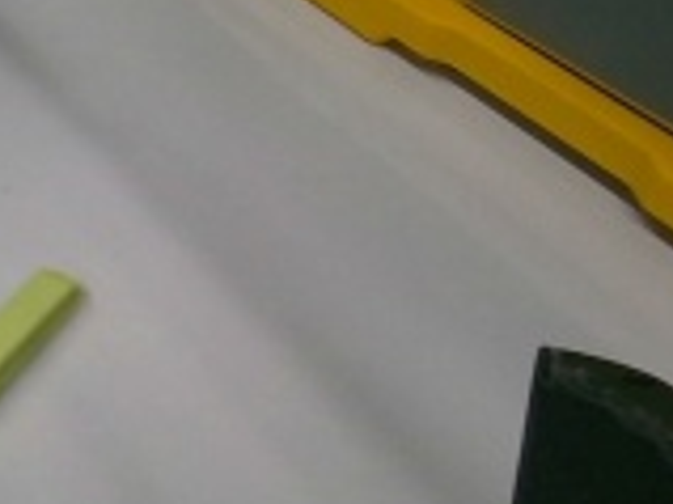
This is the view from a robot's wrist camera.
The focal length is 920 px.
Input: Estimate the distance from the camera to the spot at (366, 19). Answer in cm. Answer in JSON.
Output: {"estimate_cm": 35.8}
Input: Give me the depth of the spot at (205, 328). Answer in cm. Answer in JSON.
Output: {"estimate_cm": 26.5}
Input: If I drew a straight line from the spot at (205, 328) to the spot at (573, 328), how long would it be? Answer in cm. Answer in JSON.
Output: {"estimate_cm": 10.3}
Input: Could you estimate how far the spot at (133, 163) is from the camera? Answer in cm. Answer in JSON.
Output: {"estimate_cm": 30.8}
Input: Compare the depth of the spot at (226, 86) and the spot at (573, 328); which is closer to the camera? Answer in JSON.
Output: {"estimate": "spot at (573, 328)"}
